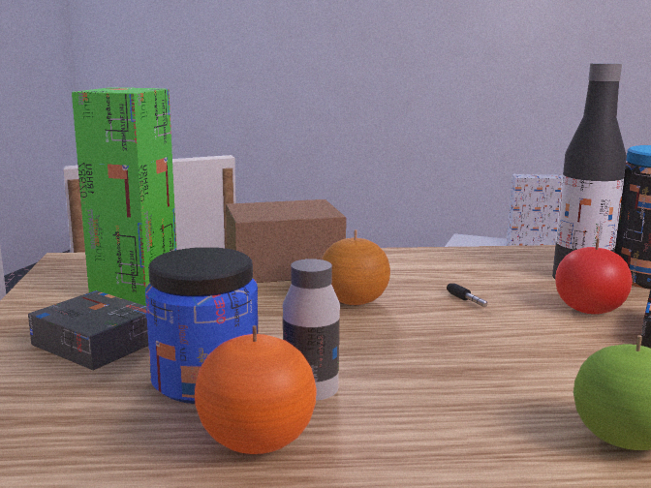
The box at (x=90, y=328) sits 0.572 m from the camera.
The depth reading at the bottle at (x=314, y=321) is 0.510 m.
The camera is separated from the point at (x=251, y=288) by 0.522 m.
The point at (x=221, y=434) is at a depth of 0.433 m.
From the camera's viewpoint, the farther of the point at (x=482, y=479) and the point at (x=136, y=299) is the point at (x=136, y=299).
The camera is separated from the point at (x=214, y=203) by 1.817 m.
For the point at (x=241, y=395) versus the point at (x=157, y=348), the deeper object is the point at (x=157, y=348).
